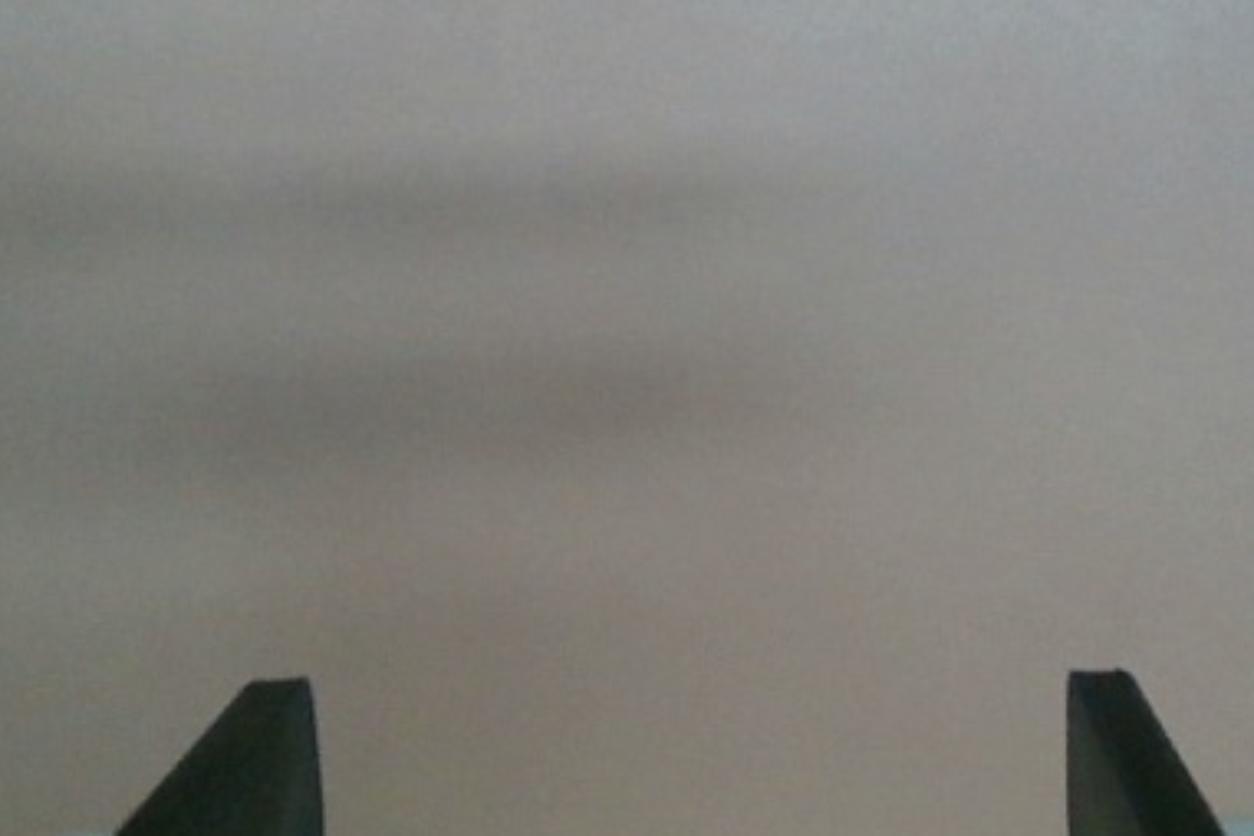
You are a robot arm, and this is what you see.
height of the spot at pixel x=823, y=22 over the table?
It's 0.0 cm up.
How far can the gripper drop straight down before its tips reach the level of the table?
I'd estimate 42.8 cm.
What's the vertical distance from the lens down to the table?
The camera is at 58.0 cm.
